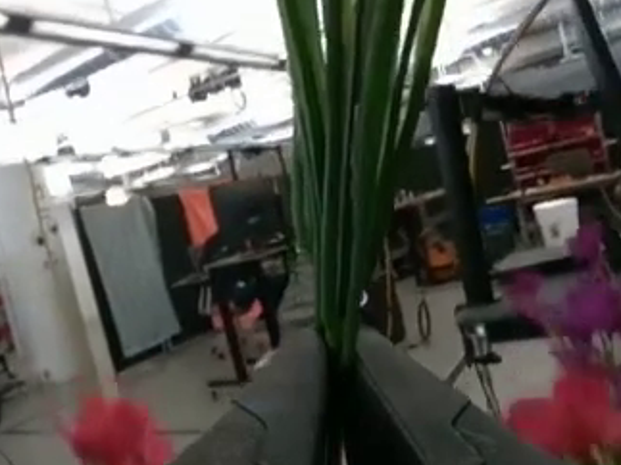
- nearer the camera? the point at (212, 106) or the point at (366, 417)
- The point at (366, 417).
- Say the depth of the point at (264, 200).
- 15 ft.
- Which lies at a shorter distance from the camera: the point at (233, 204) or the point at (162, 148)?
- The point at (233, 204).
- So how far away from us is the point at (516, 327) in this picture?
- 3 ft.
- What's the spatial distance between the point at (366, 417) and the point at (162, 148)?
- 17 ft.
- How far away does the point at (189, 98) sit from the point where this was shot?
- 16 ft.
